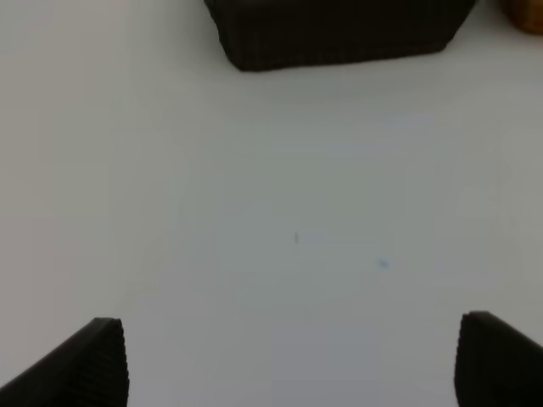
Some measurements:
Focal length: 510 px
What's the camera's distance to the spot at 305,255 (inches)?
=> Maybe 16 in.
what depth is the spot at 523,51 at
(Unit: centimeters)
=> About 55 cm.
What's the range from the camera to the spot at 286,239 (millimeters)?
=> 421 mm, roughly.
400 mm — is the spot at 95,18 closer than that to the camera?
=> no
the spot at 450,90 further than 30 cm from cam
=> yes
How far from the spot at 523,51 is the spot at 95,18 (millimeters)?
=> 459 mm or so.
